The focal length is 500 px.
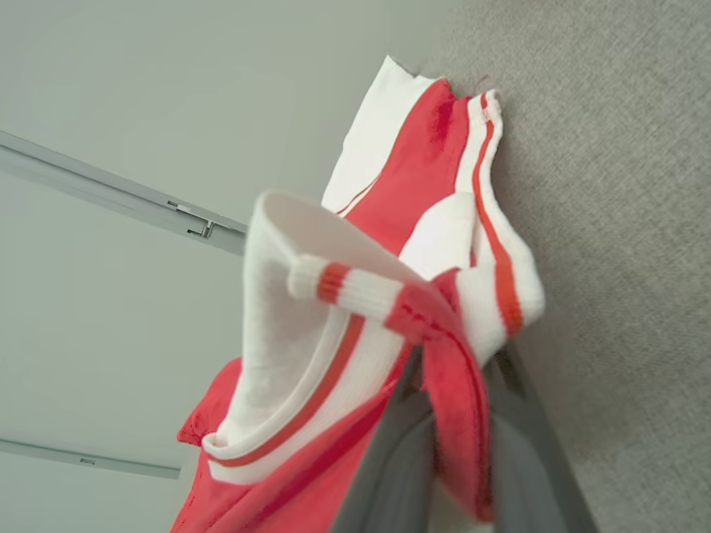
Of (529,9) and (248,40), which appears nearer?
(529,9)

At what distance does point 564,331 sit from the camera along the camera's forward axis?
5.25 inches

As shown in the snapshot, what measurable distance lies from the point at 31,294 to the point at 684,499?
1.092 metres

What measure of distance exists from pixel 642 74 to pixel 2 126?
0.859m

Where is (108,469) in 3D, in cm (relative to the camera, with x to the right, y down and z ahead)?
(-63.9, 53.1, 138.6)

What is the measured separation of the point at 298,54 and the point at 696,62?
62.6 cm

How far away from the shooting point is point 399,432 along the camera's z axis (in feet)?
0.244

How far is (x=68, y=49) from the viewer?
0.694 metres

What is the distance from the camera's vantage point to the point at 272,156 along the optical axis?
2.597 feet

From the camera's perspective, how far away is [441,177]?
0.633 ft

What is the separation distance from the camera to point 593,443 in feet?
0.376

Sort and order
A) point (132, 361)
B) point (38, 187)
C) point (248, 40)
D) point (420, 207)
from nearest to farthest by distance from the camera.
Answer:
1. point (420, 207)
2. point (248, 40)
3. point (38, 187)
4. point (132, 361)

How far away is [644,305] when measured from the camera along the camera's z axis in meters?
0.114

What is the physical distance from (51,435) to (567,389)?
1.417 m

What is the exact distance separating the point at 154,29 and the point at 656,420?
731 millimetres

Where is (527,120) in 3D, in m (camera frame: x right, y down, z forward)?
(0.064, -0.055, 0.181)

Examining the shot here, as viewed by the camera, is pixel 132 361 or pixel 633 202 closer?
pixel 633 202

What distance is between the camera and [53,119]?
2.504ft

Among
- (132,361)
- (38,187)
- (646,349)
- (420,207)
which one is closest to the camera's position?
(646,349)

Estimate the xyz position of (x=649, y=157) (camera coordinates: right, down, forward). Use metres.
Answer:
(0.080, -0.030, 0.127)

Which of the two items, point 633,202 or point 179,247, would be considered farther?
point 179,247

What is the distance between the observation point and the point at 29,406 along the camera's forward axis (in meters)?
1.188

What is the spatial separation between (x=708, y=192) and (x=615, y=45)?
7.0 cm
